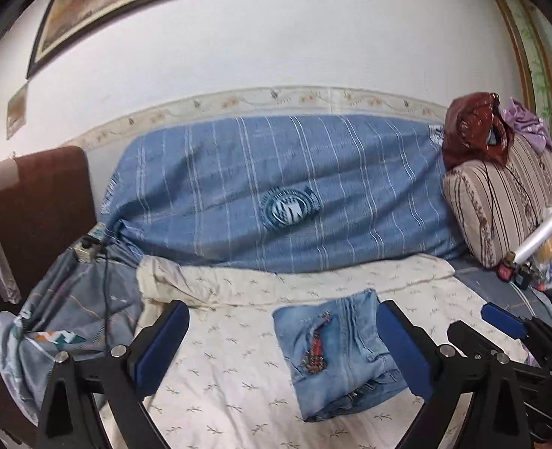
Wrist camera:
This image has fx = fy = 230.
What's the z-distance of the cream sheet located at (222, 384) from the camera in centimeters?
approximately 30.1 cm
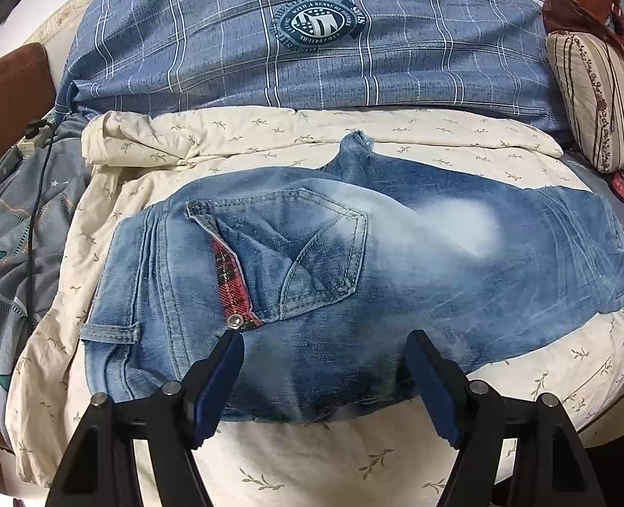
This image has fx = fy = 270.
What's the z-distance of the cream leaf-print sheet located at (324, 480) from the camera in centimeters?
approximately 11.8 cm
